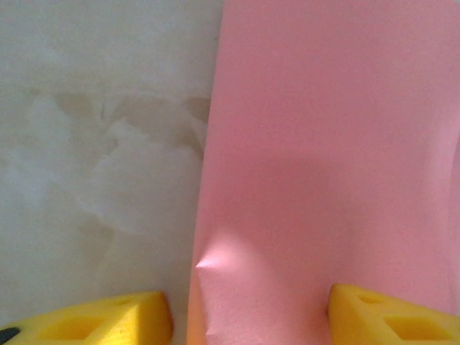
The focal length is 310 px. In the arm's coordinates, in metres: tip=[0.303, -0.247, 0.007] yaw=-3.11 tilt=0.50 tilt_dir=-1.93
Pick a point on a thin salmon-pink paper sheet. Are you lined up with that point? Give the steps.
Thin salmon-pink paper sheet: pixel (332, 184)
Going straight down, the gripper lands at: (243, 298)
Offset right in the image ≈ 0.027 m
Offset up in the image ≈ 0.035 m
Image right, in the arm's axes = (cos(yaw), sin(yaw)) = (cos(-3.11), sin(-3.11)) = (-1.000, -0.032)
Image up, in the arm's axes = (-sin(yaw), cos(yaw)) = (0.032, -1.000)
Move = offset right × image right + offset up × image up = 0.027 × (-1.000, -0.032) + 0.035 × (0.032, -1.000) = (-0.026, -0.036) m
Target = tip + move = (0.303, -0.247) + (-0.026, -0.036) = (0.277, -0.283) m
Length of the move = √((-0.026)² + (-0.036)²) = 0.044 m
Lined up (within 0.02 m)? 0.044 ≥ 0.02, so no
